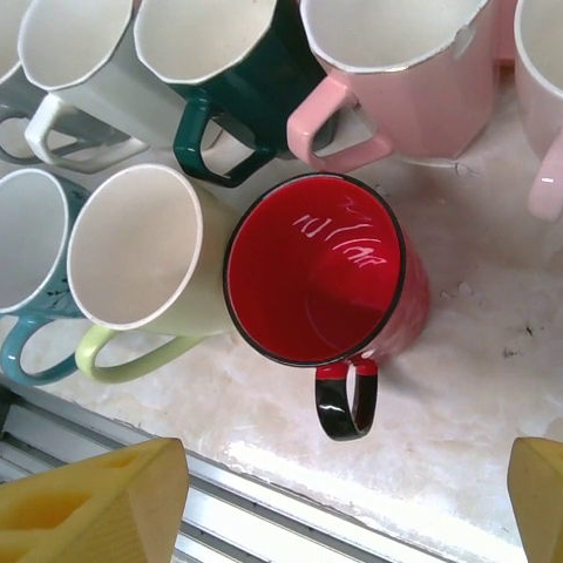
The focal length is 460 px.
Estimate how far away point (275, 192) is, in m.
0.218
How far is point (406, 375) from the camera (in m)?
0.267
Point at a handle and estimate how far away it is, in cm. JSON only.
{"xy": [343, 425], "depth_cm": 19.9}
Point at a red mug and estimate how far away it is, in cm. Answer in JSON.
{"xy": [325, 280], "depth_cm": 28.6}
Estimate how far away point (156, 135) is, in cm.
30.3
